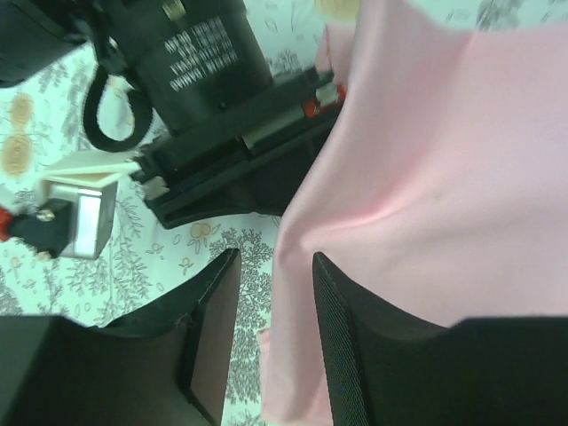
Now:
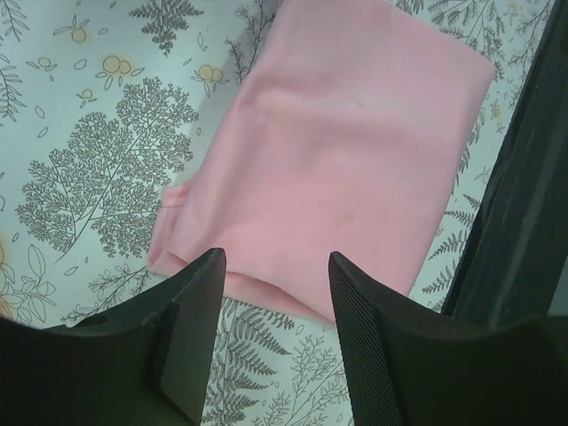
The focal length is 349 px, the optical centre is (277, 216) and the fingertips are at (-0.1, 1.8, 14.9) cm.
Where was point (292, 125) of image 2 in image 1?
[351, 255]
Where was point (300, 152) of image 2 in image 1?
[368, 279]
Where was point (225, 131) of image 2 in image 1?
[275, 283]
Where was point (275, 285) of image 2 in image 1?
out of view
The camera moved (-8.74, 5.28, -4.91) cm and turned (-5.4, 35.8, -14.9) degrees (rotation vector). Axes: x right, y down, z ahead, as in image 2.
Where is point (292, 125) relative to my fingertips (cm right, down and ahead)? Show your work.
Same point in image 1: (351, 255)
Lens distortion: small
Corrected for the turn = (351, 255) rotated by (5.4, -35.8, 14.9) degrees = (116, 211)
Shift in x = 116 - 292 = -176 px
Pixels from centre = 116 - 277 = -161 px
Depth = (focal length * move right - pixels from centre * move ahead) / shift = (349 * (-8.74) - (-161) * (-4.91)) / (-176) = (-3050.26 - 790.51) / (-176) = -3840.77 / (-176) = 21.8 cm
Right of the camera = (x - centre x) * depth / focal length = (292 - 277) * 21.8 / 349 = 0.9 cm
Down from the camera = (y - centre y) * depth / focal length = (125 - 216) * 21.8 / 349 = -5.7 cm
From the fingertips = (right, down, depth) - fingertips = (0.9, -5.7, 21.8) - (-0.1, 1.8, 14.9) = (1.0, -7.5, 6.9) cm
If I closed now, would that point be between the fingertips? no
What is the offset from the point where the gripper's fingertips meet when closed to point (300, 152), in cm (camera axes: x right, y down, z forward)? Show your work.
Same point in image 1: (368, 279)
Lens distortion: small
Corrected for the turn = (368, 279) rotated by (5.4, -35.8, 14.9) degrees = (128, 239)
Shift in x = 128 - 300 = -172 px
Pixels from centre = 128 - 277 = -149 px
Depth = (focal length * move right - pixels from centre * move ahead) / shift = (349 * (-8.74) - (-149) * (-4.91)) / (-172) = (-3050.26 - 731.59) / (-172) = -3781.85 / (-172) = 22.0 cm
Right of the camera = (x - centre x) * depth / focal length = (300 - 277) * 22.0 / 349 = 1.4 cm
Down from the camera = (y - centre y) * depth / focal length = (152 - 216) * 22.0 / 349 = -4.0 cm
From the fingertips = (right, down, depth) - fingertips = (1.4, -4.0, 22.0) - (-0.1, 1.8, 14.9) = (1.5, -5.8, 7.1) cm
If I closed now, would that point be between the fingertips? no
